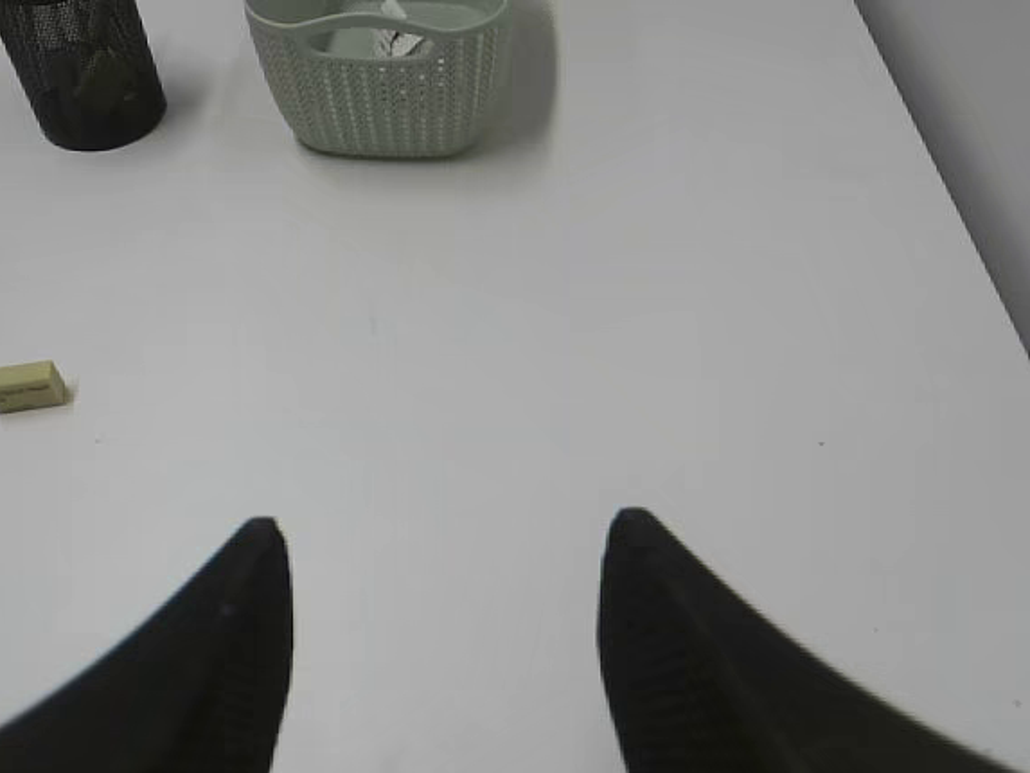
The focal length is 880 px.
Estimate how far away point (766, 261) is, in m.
0.466
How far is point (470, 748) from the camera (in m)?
0.320
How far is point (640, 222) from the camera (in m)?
0.488
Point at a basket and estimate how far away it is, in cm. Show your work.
Pixel: (349, 99)
Edges: (266, 79), (507, 79)
Apparent size = 507 - 266 = 241 px
Actual size ≈ 13.5 cm
Depth = focal length · actual size / apparent size = 880 · 13.5 / 241 = 49.3 cm
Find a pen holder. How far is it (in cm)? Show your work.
Pixel: (81, 54)
Edges: (21, 84), (146, 42)
Apparent size = √((146 - 21)² + (84 - 42)²) = 132 px
Actual size ≈ 7.5 cm
Depth = focal length · actual size / apparent size = 880 · 7.5 / 132 = 50.0 cm
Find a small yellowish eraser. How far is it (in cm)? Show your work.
Pixel: (33, 385)
Edges: (20, 366), (26, 409)
Apparent size = √((26 - 20)² + (409 - 366)²) = 43 px
Actual size ≈ 2.1 cm
Depth = focal length · actual size / apparent size = 880 · 2.1 / 43 = 43.0 cm
